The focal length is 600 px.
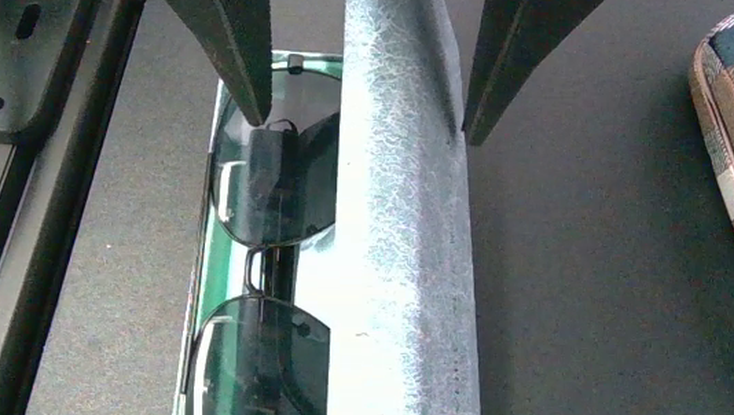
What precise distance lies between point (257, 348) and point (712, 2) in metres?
0.232

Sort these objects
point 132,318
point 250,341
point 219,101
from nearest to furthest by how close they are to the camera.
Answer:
point 250,341 → point 132,318 → point 219,101

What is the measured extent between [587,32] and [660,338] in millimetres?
121

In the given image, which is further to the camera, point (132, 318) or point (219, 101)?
point (219, 101)

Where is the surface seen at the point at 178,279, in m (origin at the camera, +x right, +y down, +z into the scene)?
(-0.060, 0.023, 0.190)

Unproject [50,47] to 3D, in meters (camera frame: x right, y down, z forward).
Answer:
(-0.112, -0.057, 0.207)

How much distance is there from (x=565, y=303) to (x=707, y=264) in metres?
0.054

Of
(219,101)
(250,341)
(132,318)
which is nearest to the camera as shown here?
(250,341)

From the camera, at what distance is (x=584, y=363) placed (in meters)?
0.190

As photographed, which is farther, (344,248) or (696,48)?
(696,48)

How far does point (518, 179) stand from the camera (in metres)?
0.211

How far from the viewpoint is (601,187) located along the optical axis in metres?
0.212

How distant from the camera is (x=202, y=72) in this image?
0.217 meters

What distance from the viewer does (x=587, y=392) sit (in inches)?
7.34

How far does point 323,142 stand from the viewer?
18.6 cm

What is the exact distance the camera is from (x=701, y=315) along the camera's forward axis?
0.198 metres

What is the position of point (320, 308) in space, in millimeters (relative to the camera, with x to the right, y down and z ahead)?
(-13, 29, 172)

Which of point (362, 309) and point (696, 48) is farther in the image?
point (696, 48)

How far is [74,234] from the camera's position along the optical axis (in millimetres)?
197

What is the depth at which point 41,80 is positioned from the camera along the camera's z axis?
0.662 feet

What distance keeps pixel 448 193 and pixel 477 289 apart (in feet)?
0.224

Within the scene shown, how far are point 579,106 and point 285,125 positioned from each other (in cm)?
11.3

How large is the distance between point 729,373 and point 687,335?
1.6 centimetres
